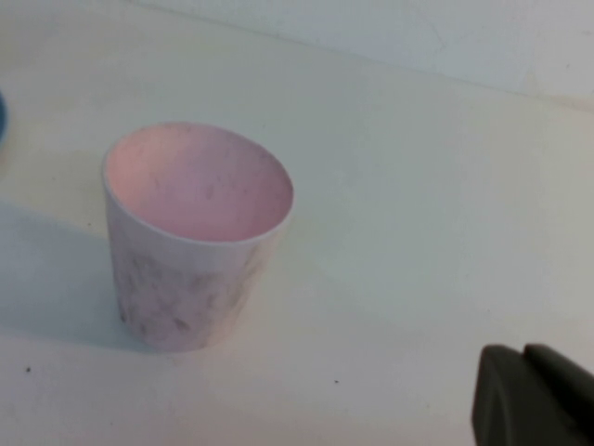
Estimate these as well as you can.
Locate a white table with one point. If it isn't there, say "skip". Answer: [418, 167]
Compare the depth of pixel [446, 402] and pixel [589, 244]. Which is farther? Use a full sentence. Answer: Of the pair pixel [446, 402] and pixel [589, 244], the one farther out is pixel [589, 244].
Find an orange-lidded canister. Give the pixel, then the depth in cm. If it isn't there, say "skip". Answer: skip
